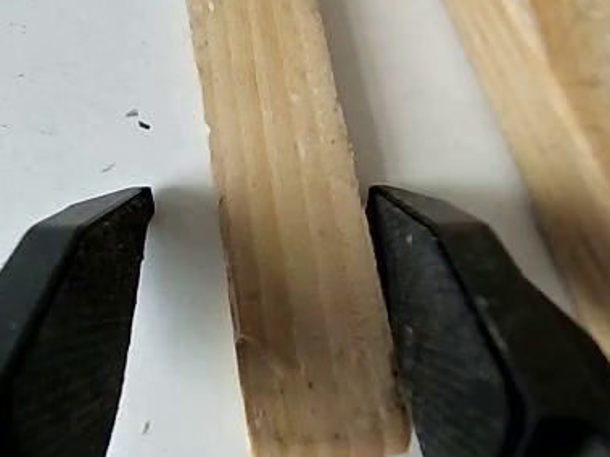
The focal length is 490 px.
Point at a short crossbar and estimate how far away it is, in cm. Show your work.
Location: (272, 121)
Edge pixels: (207, 132), (340, 106)
Apparent span = sqrt((340 - 207)^2 + (132 - 106)^2) = 136 px
Physical span ≈ 2.7 cm
Distance from the camera = focal length * physical span / apparent span = 490 * 2.7 / 136 = 9.7 cm
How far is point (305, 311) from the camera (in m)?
0.085
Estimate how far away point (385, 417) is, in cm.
8.1
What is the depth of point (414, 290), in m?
0.075
